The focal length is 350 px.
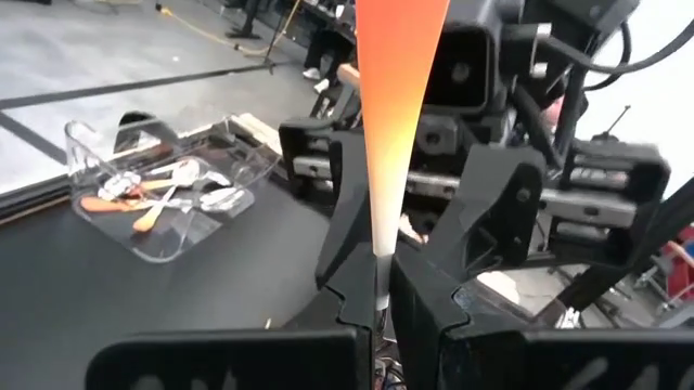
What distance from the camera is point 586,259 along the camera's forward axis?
164mm

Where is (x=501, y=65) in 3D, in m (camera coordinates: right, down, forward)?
(0.071, -0.063, 0.165)

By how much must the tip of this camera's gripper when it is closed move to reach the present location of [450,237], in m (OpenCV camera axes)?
(0.026, -0.005, 0.017)

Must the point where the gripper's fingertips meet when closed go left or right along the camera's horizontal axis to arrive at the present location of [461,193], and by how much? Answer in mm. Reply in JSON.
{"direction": "right", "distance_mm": 35}

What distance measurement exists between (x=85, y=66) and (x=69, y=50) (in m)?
0.217

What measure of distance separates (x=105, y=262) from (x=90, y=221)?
0.216 feet

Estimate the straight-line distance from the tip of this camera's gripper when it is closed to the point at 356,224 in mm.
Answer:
32

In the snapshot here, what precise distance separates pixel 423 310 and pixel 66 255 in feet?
1.455

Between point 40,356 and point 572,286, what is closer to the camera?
point 40,356

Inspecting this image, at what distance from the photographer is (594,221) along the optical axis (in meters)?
0.156

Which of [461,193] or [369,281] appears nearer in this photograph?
[369,281]

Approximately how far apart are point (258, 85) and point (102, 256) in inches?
133.75

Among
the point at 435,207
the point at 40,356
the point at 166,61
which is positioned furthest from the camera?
the point at 166,61

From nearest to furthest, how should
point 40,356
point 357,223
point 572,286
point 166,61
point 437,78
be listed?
point 357,223 < point 437,78 < point 40,356 < point 572,286 < point 166,61

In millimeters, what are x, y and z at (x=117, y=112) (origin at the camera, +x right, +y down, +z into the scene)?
(-1369, -508, 2044)

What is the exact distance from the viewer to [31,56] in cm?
207.1

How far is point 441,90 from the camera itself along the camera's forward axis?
0.174 m

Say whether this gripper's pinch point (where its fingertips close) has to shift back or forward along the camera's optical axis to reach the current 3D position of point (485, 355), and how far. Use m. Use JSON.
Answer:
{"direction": "back", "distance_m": 0.066}

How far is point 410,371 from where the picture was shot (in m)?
0.078

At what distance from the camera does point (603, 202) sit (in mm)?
151

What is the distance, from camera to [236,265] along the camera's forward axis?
0.471 m

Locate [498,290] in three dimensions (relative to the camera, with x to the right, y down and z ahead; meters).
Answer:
(0.304, 0.191, 0.720)

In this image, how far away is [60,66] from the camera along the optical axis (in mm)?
2124

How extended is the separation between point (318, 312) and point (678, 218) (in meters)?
0.674

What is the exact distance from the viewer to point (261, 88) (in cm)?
346.9

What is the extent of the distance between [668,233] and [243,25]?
5108 millimetres
